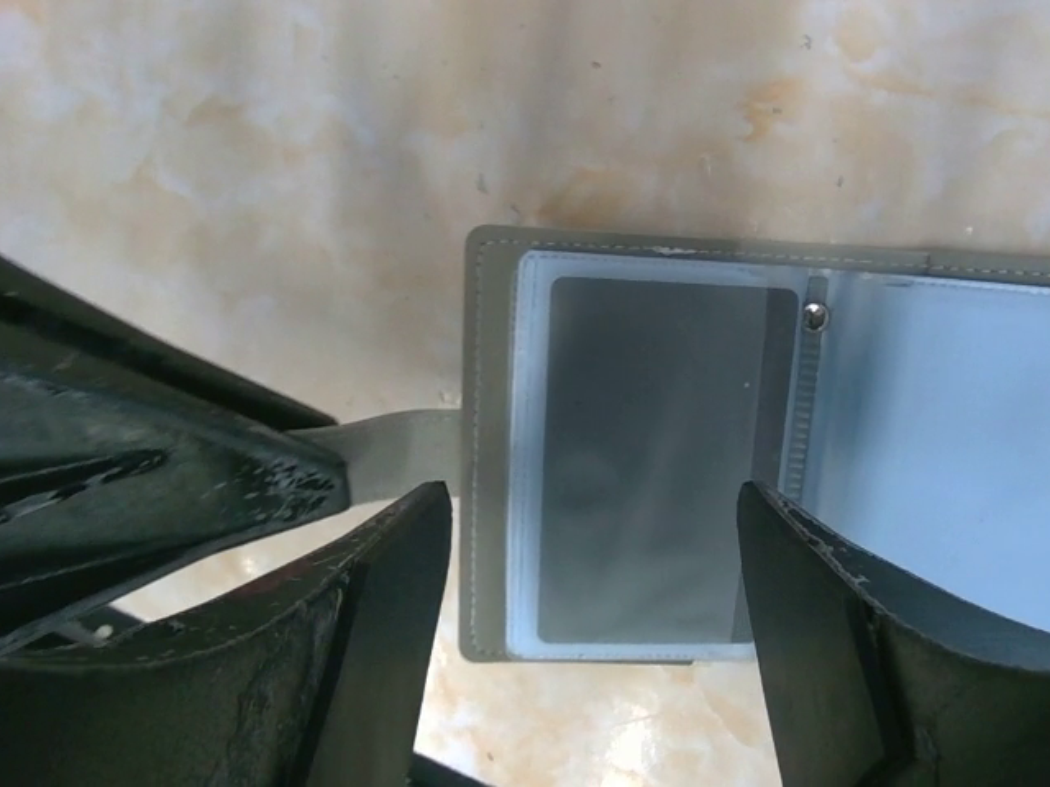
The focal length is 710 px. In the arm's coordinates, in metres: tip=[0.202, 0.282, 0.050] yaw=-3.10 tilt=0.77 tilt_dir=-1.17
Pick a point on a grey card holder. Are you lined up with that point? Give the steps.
Grey card holder: at (976, 400)
Where the gripper would land if it went straight down: (615, 477)
Error right in the image ≈ 0.077 m
Error up in the image ≈ 0.019 m
Image right, in the arm's axes = (cos(yaw), sin(yaw)) = (cos(-3.10), sin(-3.10)) = (-0.999, -0.042)
Image up, in the arm's axes = (-sin(yaw), cos(yaw)) = (0.042, -0.999)
Move = error right * image right + error up * image up = 0.077 * (-0.999, -0.042) + 0.019 * (0.042, -0.999) = (-0.076, -0.022) m
New position = tip + move = (0.202, 0.282) + (-0.076, -0.022) = (0.126, 0.260) m
Length of the move = sqrt((-0.076)^2 + (-0.022)^2) = 0.079 m
Lined up (within 0.02 m)? 0.079 >= 0.02, so no
